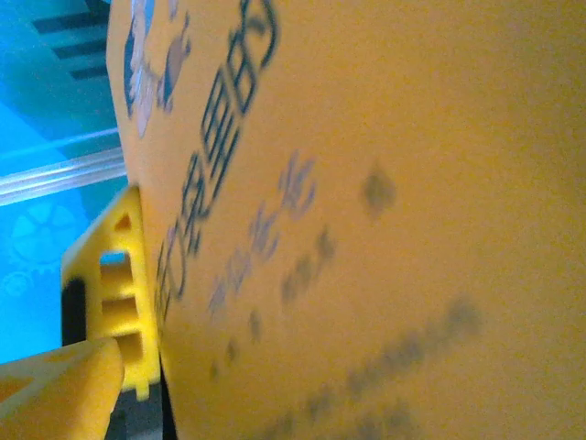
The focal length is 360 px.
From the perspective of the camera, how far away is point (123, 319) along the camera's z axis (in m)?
0.103

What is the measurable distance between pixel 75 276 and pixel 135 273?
16 millimetres

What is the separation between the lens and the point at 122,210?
0.371 ft

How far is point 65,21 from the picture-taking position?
42.1 centimetres

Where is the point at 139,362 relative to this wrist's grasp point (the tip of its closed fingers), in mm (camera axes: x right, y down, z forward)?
(-46, 5, 10)

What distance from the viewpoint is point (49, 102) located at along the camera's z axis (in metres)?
0.532

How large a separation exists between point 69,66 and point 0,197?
1.123ft

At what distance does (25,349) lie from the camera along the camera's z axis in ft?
2.072

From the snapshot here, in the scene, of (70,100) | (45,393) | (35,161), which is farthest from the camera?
(35,161)

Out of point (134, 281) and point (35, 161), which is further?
point (35, 161)

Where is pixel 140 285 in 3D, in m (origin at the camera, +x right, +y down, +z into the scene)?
(-0.047, 0.019, 0.108)

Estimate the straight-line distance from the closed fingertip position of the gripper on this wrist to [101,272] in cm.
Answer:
6.3

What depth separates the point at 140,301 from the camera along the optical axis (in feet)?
0.350

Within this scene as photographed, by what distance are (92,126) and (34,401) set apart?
663mm

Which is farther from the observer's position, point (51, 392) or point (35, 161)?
point (35, 161)

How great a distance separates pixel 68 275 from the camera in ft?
0.335

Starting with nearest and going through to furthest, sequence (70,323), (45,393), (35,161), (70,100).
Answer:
(45,393), (70,323), (70,100), (35,161)

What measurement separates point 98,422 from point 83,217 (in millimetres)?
711

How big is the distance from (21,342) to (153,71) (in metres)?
0.739

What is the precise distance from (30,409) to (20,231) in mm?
760

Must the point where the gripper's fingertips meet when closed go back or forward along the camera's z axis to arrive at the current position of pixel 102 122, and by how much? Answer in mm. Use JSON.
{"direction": "forward", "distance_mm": 521}

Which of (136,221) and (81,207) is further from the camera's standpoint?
(81,207)

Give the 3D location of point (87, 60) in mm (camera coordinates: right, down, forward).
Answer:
(-282, -223, 483)

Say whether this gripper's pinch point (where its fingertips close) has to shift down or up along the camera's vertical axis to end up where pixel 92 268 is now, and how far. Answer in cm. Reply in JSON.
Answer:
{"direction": "up", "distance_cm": 2.2}

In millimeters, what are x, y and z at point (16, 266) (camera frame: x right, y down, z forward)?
(-512, 78, 652)

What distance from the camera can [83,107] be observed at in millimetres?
566

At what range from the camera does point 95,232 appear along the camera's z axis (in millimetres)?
108
